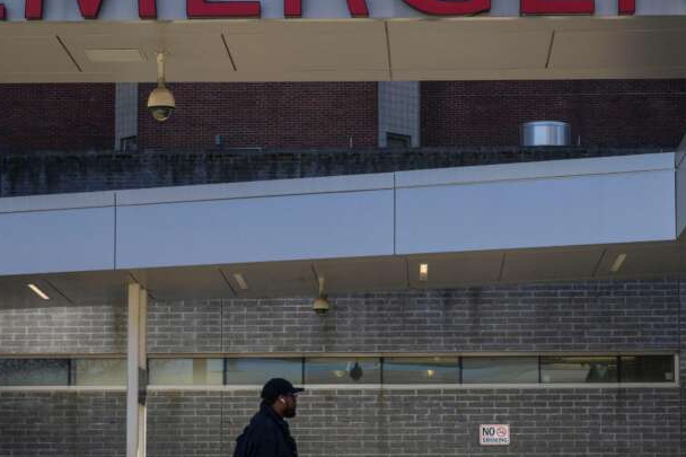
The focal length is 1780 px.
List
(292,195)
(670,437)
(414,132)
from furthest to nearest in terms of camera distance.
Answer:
1. (414,132)
2. (670,437)
3. (292,195)

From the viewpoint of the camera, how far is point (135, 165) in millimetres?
30117

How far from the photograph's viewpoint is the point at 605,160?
67.8 ft

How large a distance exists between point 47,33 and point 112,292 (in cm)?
1271

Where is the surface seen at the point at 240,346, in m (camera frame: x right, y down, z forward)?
(-1.59, 1.84, 27.62)

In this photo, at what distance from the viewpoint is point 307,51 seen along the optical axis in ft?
43.9

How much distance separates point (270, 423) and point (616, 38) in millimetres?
4153

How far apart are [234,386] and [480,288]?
13.5ft

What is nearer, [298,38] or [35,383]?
[298,38]

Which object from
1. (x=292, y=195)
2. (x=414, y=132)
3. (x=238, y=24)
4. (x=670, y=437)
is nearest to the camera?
(x=238, y=24)

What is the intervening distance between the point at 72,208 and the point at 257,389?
20.6ft

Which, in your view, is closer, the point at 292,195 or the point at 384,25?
the point at 384,25

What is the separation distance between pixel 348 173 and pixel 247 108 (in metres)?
10.7

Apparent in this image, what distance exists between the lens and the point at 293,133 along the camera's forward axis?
39817mm

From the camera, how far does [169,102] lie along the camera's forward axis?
1317 centimetres

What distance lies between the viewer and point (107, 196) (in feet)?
72.7

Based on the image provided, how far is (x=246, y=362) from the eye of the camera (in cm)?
2778

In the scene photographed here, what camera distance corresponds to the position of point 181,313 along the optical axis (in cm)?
2783

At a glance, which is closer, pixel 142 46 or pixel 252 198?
pixel 142 46

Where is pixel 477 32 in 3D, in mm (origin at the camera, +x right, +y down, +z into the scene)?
(967, -1409, 12744)

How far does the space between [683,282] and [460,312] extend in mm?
3445

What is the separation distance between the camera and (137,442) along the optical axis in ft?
80.3

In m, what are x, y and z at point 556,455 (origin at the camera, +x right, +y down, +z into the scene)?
(3.27, 3.47, 27.14)
